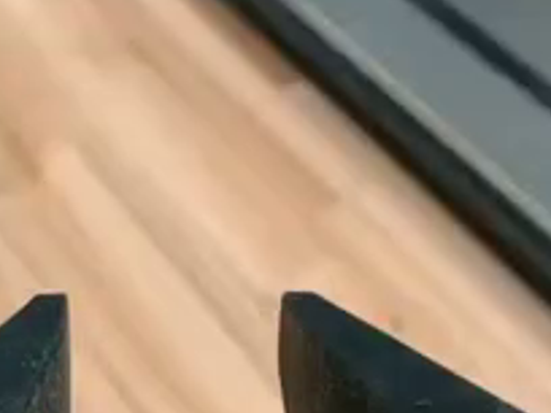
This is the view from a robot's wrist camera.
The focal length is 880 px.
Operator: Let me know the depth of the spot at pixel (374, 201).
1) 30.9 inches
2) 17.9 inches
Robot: 2
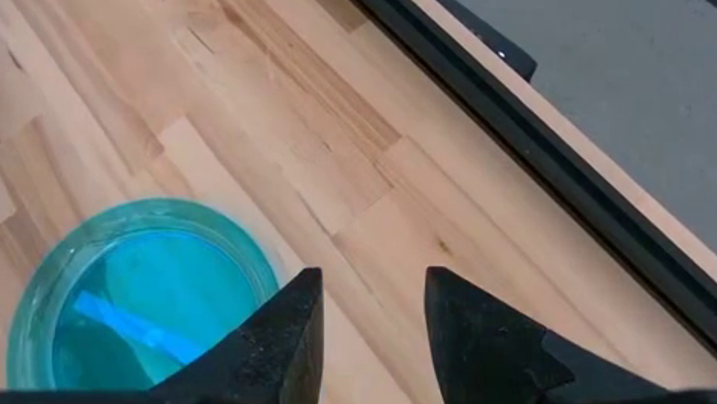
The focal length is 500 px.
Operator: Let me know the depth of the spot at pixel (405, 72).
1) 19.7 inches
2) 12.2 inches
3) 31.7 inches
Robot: 2
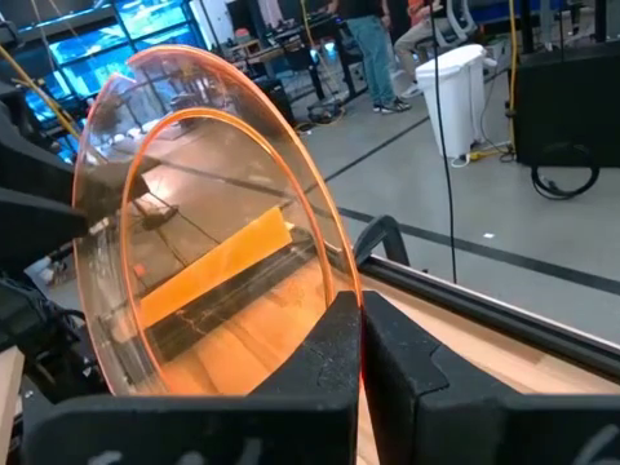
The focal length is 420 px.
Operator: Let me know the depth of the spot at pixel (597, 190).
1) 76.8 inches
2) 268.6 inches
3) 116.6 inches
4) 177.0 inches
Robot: 1
